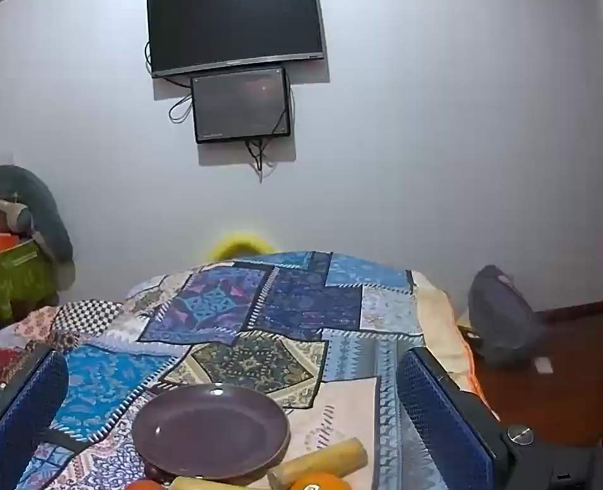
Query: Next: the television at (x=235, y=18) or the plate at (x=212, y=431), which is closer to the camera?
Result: plate
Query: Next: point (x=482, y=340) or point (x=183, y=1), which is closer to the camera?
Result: point (x=183, y=1)
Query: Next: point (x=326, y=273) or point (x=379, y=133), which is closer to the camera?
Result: point (x=326, y=273)
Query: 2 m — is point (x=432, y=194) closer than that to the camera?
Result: yes
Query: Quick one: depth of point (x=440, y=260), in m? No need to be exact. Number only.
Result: 1.7
